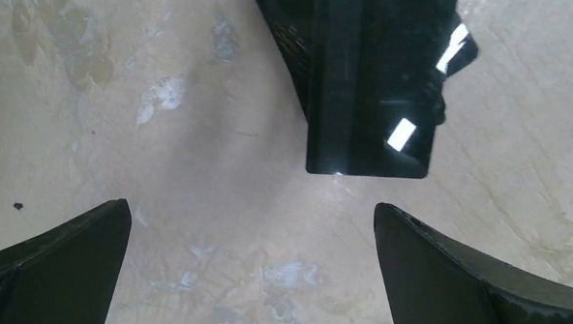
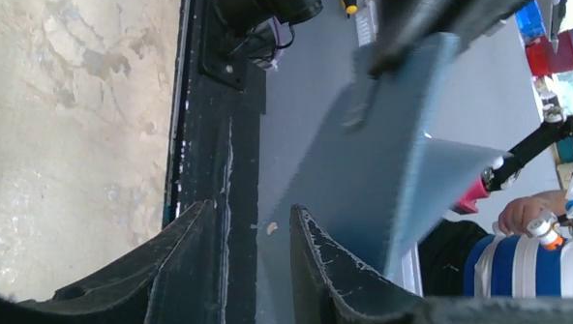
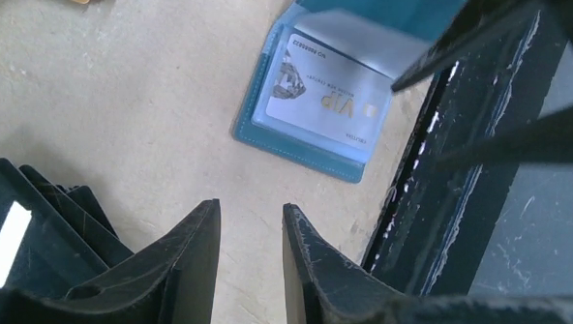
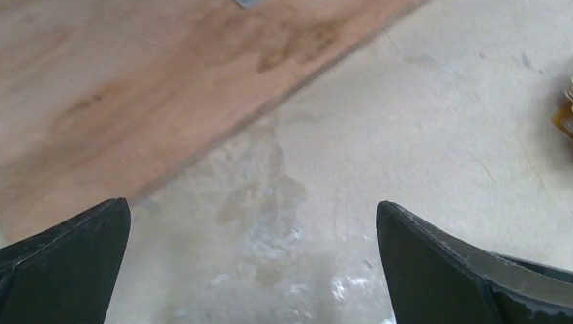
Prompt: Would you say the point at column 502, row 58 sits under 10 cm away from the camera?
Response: no

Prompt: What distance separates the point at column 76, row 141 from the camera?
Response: From the viewpoint of this photo, the point at column 76, row 141 is 20.8 cm away.

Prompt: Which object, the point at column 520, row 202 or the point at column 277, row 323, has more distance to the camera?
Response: Between the point at column 520, row 202 and the point at column 277, row 323, the more distant from the lens is the point at column 520, row 202.

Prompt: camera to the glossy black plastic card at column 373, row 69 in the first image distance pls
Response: The glossy black plastic card at column 373, row 69 in the first image lies at roughly 16.6 cm from the camera.

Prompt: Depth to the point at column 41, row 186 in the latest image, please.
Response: From where the picture was taken, the point at column 41, row 186 in the latest image is about 19.7 cm away.

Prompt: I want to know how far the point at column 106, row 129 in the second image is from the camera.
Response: The point at column 106, row 129 in the second image sits 35.5 cm from the camera.

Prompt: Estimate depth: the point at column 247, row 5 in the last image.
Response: The distance between the camera and the point at column 247, row 5 in the last image comes out to 24.9 cm.

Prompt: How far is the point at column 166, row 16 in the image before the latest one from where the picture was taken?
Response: Measured from the camera, the point at column 166, row 16 in the image before the latest one is 23.6 cm away.

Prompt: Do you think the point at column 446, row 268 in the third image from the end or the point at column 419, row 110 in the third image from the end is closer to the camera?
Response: Of the point at column 446, row 268 in the third image from the end and the point at column 419, row 110 in the third image from the end, the camera is closer to the point at column 419, row 110 in the third image from the end.

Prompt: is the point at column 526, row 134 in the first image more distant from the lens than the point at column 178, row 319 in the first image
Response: no

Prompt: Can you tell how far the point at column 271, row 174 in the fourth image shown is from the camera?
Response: The distance between the lens and the point at column 271, row 174 in the fourth image shown is 22.3 cm.

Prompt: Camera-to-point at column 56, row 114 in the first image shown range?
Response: The estimated depth of the point at column 56, row 114 in the first image shown from the camera is 20.7 cm.

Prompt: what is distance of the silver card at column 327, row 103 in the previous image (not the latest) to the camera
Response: Looking through the camera, the silver card at column 327, row 103 in the previous image (not the latest) is about 27.5 cm away.

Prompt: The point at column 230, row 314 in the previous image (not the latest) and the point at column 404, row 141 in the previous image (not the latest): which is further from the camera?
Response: Between the point at column 230, row 314 in the previous image (not the latest) and the point at column 404, row 141 in the previous image (not the latest), the object deeper in the scene is the point at column 404, row 141 in the previous image (not the latest).

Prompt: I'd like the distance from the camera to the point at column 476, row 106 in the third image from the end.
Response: The camera sees the point at column 476, row 106 in the third image from the end at a depth of 256.1 cm.

